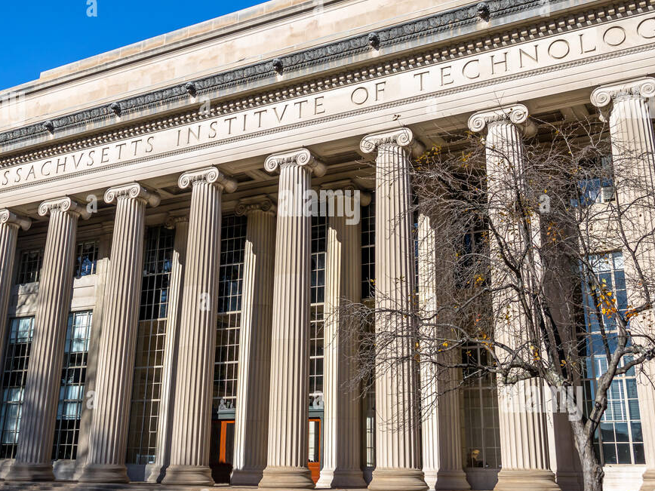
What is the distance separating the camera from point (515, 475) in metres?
18.7

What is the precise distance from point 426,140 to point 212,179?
820 centimetres

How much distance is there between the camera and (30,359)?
1090 inches

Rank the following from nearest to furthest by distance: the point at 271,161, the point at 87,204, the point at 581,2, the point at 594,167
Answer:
the point at 594,167 → the point at 581,2 → the point at 271,161 → the point at 87,204

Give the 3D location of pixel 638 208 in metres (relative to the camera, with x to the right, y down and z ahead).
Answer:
(7.74, -0.92, 17.43)

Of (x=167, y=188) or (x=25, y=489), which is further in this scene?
(x=167, y=188)

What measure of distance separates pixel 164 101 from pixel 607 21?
16294 millimetres

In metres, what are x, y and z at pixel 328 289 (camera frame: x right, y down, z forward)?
(0.04, 1.71, 26.86)

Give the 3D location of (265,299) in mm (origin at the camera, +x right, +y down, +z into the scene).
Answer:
(-2527, 2197, 28225)

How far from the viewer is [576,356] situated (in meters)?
14.3

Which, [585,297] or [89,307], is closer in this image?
[585,297]

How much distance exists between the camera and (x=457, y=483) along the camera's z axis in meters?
22.4

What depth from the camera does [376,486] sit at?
19794 mm

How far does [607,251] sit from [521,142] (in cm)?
736

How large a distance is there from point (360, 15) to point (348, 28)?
664 mm

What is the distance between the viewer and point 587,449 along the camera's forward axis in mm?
11471

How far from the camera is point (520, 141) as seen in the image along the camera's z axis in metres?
20.5

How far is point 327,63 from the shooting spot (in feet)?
80.1

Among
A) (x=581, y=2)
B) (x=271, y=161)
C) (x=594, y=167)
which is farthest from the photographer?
(x=271, y=161)

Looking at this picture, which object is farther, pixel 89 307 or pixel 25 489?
pixel 89 307

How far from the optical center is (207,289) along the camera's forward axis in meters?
25.1

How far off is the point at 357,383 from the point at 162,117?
12.9 metres

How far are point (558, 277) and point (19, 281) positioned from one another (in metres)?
29.0
